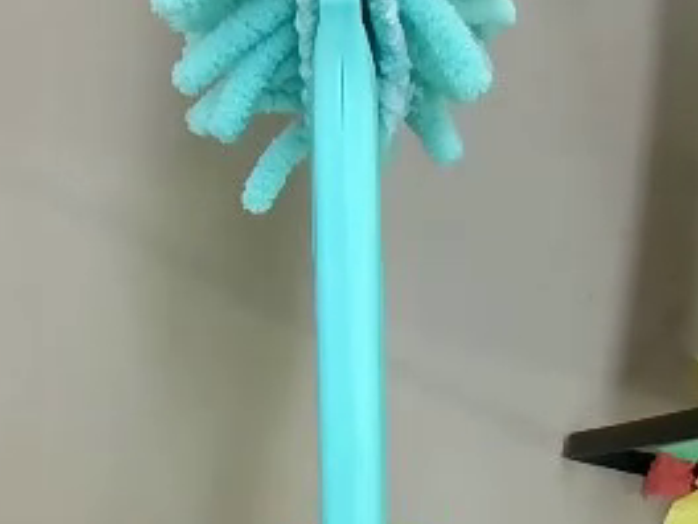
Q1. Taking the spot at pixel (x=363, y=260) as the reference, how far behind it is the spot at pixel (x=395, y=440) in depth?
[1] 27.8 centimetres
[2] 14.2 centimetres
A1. [1]

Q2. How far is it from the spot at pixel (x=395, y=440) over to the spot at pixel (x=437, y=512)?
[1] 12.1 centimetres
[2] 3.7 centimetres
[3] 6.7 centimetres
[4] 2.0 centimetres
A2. [2]

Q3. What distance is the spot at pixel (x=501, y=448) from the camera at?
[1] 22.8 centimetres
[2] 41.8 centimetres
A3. [2]

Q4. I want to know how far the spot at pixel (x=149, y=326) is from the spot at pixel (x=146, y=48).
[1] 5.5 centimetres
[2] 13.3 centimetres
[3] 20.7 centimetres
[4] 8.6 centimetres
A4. [2]

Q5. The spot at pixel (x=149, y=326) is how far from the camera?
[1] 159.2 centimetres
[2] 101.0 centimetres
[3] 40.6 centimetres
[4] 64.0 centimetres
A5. [3]

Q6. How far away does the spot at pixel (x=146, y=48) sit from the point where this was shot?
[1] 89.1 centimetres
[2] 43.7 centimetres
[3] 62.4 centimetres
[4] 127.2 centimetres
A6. [2]

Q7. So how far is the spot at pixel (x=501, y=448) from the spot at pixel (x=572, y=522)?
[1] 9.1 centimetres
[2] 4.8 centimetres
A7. [2]

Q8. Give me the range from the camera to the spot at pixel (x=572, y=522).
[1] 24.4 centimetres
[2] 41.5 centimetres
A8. [2]

